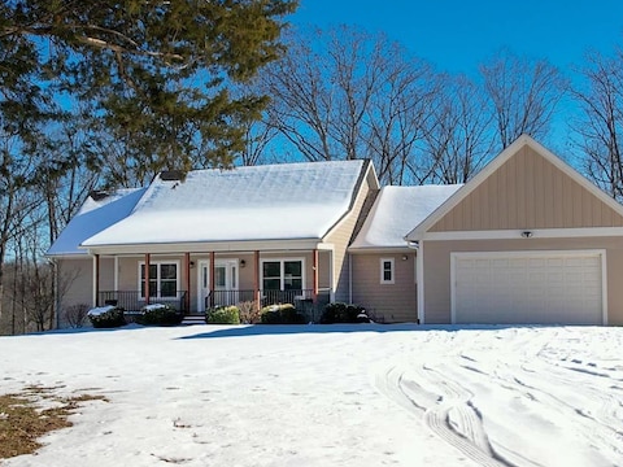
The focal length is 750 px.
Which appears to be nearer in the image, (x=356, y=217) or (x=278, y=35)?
(x=278, y=35)

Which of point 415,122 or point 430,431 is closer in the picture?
point 430,431

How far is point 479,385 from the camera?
954 centimetres

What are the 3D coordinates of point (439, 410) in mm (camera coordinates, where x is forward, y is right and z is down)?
(7862, 1343, 1860)

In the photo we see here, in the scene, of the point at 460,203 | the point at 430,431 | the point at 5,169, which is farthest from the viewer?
the point at 460,203

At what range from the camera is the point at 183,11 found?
28.2 feet

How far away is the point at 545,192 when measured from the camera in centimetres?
2055

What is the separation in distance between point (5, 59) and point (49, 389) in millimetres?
4482

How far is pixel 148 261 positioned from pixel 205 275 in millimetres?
2238

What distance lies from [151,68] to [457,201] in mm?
12727

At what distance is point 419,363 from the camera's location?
12109 millimetres

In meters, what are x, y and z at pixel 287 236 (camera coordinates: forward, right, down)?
(23.97, -0.77, 0.10)

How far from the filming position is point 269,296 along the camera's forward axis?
25460mm

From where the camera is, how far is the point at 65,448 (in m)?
6.43

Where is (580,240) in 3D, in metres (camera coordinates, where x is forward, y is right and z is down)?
(20.21, 7.30, 0.19)

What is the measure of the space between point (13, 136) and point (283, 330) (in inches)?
412

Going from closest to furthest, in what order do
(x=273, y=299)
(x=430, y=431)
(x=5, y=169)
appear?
(x=430, y=431) → (x=5, y=169) → (x=273, y=299)

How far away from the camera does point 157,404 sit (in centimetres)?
854

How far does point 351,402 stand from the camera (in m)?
8.39

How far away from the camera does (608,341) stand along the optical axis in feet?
50.5

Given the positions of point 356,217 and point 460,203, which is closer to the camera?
point 460,203

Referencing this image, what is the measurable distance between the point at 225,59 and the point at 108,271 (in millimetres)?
20068

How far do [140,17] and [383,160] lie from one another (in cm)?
3068
